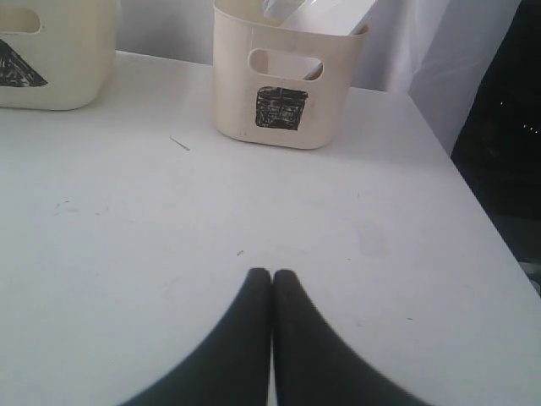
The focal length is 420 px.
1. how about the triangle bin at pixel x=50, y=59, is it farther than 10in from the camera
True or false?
True.
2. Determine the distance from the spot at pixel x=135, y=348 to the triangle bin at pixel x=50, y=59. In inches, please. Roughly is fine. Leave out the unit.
14
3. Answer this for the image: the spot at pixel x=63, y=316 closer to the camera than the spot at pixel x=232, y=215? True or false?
True.
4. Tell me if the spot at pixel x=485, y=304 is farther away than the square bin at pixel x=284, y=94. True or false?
False.
